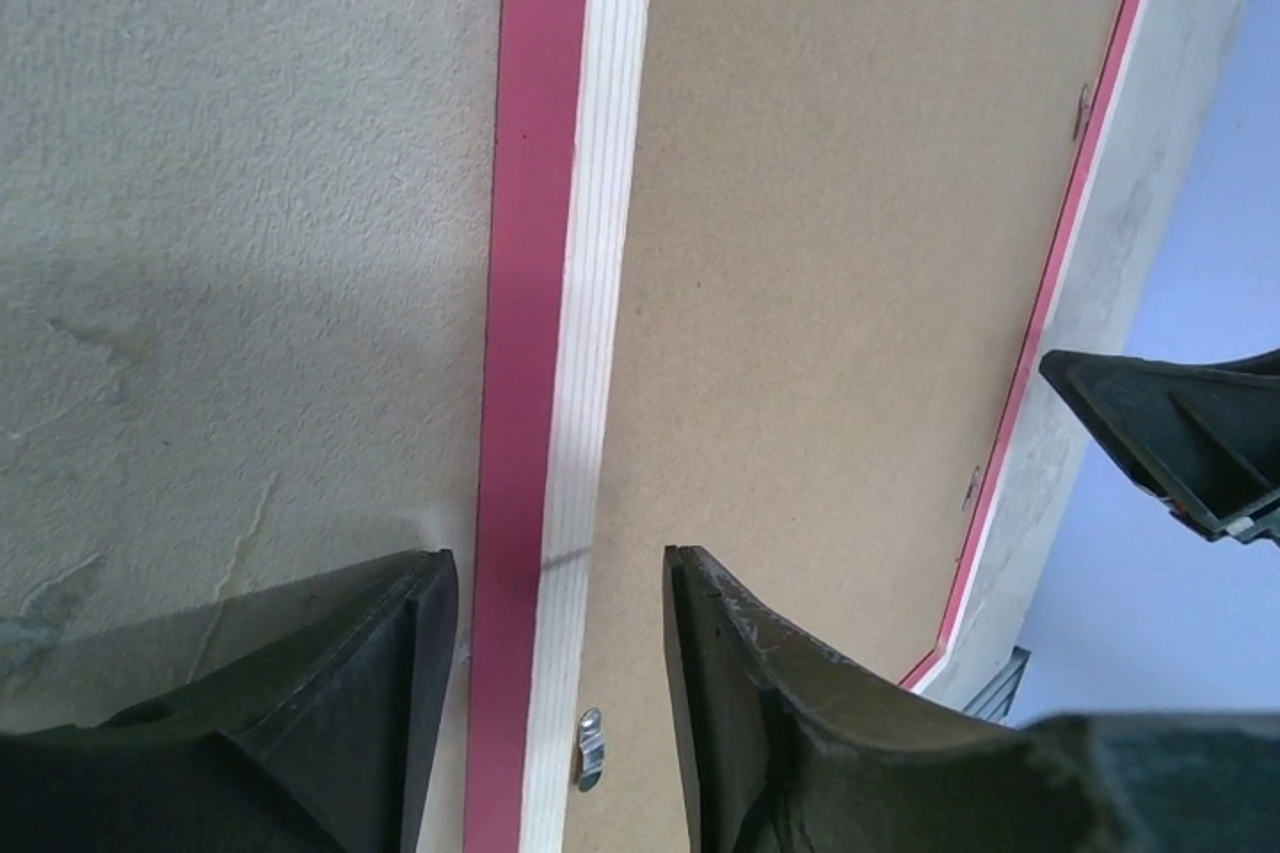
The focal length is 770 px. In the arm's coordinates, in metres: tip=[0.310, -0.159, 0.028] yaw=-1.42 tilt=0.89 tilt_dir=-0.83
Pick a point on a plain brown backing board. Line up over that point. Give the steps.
Plain brown backing board: pixel (857, 134)
Going straight down, the gripper lands at: (560, 562)
Gap right in the image ≈ 0.112 m
Gap up in the image ≈ 0.078 m
Image right, in the arm's axes = (cos(yaw), sin(yaw)) = (cos(-1.42), sin(-1.42)) = (0.150, -0.989)
Image up, in the arm's axes = (-sin(yaw), cos(yaw)) = (0.989, 0.150)
Move = gap right × image right + gap up × image up = 0.112 × (0.150, -0.989) + 0.078 × (0.989, 0.150) = (0.094, -0.099) m
Goal = tip + move = (0.310, -0.159) + (0.094, -0.099) = (0.404, -0.258) m
Distance to move = √(0.094² + (-0.099)²) = 0.137 m
Already lined up (within 0.02 m)? 0.137 ≥ 0.02, so no
